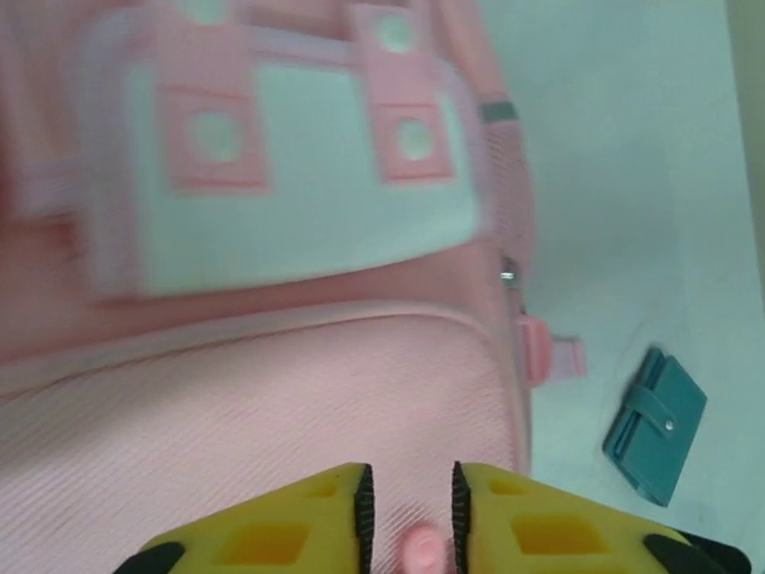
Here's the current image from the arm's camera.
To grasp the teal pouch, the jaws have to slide right.
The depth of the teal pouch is 39 centimeters.
